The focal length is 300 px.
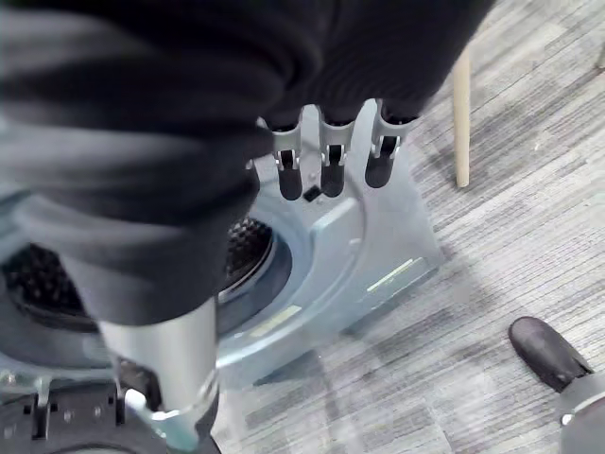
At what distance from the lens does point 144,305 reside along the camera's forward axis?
7.2 cm

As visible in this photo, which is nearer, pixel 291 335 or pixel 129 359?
pixel 129 359

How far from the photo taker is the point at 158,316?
75 millimetres

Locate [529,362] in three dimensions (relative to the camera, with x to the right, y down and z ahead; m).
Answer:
(0.363, 0.182, 0.448)

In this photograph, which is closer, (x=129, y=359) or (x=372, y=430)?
(x=129, y=359)

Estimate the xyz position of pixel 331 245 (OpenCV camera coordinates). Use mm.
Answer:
(54, 5, 373)

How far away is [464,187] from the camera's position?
60.3 cm

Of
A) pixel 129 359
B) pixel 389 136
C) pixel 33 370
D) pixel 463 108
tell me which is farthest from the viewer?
pixel 463 108

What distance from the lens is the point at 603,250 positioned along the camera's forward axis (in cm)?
48.6

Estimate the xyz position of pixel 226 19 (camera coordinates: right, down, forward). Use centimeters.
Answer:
(-0.9, -3.2, 4.3)

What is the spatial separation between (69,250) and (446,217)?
0.661m

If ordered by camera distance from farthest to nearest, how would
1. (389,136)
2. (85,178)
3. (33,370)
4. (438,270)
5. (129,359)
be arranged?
(438,270)
(33,370)
(389,136)
(129,359)
(85,178)

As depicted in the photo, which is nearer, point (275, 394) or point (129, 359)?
point (129, 359)

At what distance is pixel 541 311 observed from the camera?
1.674ft

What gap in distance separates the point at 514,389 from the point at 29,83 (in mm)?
683

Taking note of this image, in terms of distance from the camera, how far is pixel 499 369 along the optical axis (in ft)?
1.709

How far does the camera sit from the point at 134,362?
8.4 centimetres

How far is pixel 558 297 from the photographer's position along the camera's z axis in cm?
50.4

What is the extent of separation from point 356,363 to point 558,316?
0.364 metres

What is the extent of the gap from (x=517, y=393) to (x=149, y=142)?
67.1 centimetres

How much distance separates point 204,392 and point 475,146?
69.8 cm

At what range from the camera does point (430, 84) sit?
85 millimetres

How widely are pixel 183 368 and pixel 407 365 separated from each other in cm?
60.6
